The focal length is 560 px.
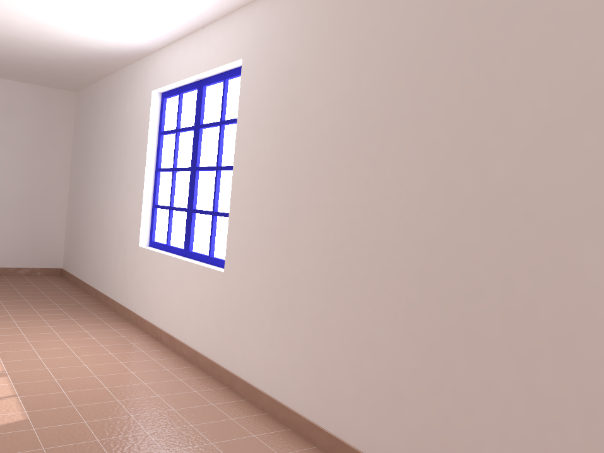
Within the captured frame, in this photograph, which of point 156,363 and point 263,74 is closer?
point 263,74

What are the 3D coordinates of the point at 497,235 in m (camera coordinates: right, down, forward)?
(0.71, 0.03, 2.03)

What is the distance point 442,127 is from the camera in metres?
2.27

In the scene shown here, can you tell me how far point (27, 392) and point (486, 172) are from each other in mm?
2757

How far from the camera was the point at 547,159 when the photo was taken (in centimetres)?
189

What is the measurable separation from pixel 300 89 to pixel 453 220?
133 centimetres

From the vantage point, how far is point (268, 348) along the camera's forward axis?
325 centimetres

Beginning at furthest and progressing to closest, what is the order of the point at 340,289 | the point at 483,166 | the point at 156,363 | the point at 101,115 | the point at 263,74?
the point at 101,115, the point at 156,363, the point at 263,74, the point at 340,289, the point at 483,166

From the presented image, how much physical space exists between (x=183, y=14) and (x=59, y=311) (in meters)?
3.08

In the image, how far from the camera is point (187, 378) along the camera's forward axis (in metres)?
3.70

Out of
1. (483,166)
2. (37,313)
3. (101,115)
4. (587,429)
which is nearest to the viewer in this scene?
(587,429)

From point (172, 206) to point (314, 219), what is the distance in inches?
88.4

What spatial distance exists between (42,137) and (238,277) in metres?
5.06

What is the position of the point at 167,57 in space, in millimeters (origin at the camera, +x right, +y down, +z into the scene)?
(-1168, -1467, 4845)

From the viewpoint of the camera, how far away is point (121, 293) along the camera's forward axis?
18.0 feet

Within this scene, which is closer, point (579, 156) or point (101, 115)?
point (579, 156)

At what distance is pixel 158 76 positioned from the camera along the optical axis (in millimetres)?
5010

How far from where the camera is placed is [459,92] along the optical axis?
7.24ft

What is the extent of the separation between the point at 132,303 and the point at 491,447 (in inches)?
154

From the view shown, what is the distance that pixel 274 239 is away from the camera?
3263 millimetres

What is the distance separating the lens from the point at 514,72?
2011 mm

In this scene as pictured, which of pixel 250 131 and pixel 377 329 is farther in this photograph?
pixel 250 131

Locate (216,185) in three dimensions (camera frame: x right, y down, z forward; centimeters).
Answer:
(-64, -31, 414)
